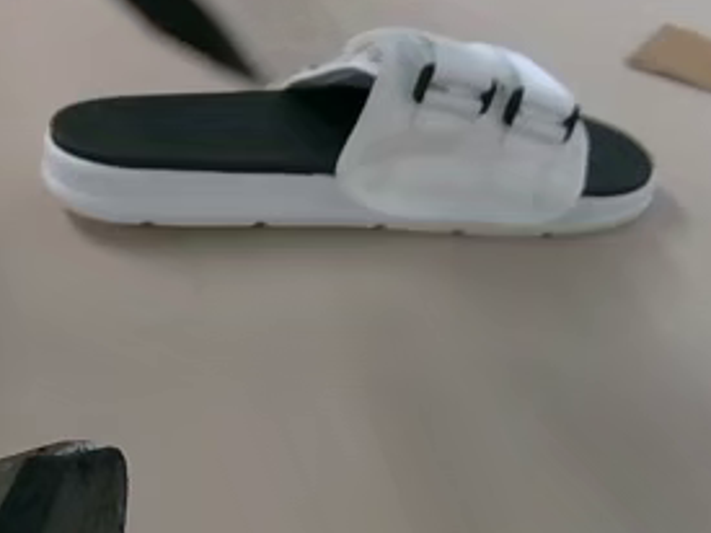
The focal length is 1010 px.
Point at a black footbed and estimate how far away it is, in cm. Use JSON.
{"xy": [127, 141], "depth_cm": 38.4}
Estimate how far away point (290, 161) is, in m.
0.385
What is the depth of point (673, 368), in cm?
35.8
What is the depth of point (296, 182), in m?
0.387
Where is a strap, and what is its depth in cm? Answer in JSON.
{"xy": [466, 133], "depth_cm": 38.5}
